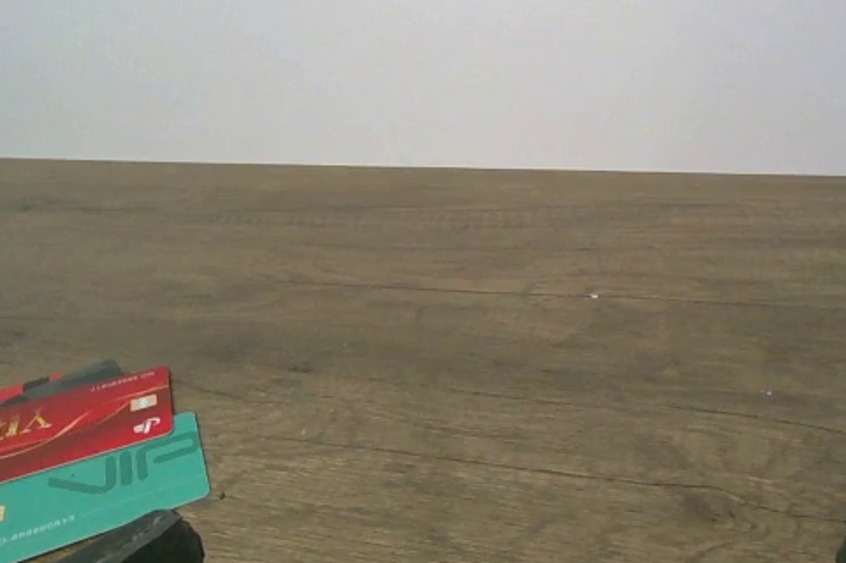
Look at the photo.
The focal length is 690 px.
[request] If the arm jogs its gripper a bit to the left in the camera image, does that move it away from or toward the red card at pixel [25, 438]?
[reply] toward
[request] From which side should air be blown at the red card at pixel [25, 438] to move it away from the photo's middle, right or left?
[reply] right
